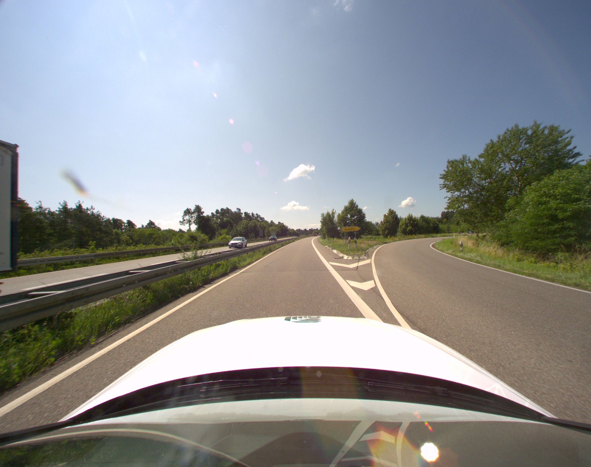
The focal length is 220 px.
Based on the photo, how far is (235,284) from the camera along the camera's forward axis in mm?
7269

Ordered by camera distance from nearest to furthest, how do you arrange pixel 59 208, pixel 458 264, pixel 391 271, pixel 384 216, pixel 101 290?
pixel 101 290
pixel 59 208
pixel 391 271
pixel 458 264
pixel 384 216

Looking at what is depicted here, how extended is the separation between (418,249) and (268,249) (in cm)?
1362

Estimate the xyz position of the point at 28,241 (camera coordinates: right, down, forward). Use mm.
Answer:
(-6998, 240, 5706)

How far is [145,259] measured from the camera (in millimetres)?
17767

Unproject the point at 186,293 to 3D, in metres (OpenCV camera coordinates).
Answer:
(-3.11, 1.66, 6.08)

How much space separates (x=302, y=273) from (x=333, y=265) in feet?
8.11

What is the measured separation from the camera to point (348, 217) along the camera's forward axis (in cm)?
3428

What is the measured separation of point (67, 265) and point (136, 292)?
3.59 metres

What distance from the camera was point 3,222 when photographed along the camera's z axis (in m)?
5.23

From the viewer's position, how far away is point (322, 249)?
22.1 m

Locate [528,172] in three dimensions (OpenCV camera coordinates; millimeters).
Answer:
(30277, -7752, 29217)

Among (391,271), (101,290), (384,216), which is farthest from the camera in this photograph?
(384,216)

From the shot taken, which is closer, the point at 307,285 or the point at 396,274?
the point at 307,285

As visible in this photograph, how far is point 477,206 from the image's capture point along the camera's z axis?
35082 millimetres

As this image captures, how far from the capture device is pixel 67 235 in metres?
6.71

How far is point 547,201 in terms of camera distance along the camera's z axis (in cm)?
1664

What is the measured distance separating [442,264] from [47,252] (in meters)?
14.6

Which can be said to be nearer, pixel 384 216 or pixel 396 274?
pixel 396 274

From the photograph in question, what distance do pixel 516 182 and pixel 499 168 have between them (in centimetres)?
387

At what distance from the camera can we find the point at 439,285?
6.54 meters

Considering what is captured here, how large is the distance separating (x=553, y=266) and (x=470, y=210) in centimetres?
3081

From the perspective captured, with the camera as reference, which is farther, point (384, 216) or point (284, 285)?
point (384, 216)
